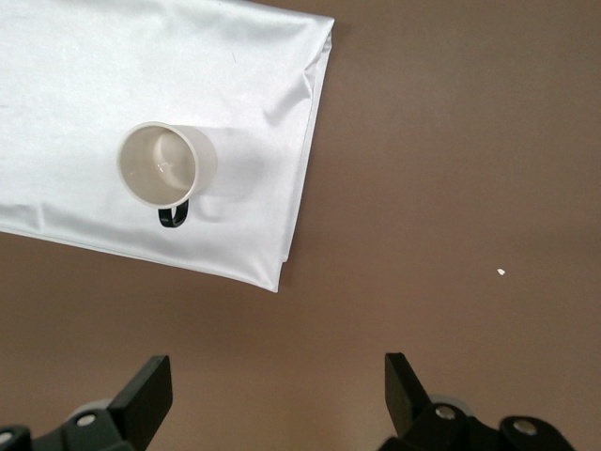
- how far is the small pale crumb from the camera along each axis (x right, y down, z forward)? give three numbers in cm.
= (27.3, 6.3, 49.7)
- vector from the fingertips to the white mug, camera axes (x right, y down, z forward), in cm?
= (-17.0, -14.4, 31.8)
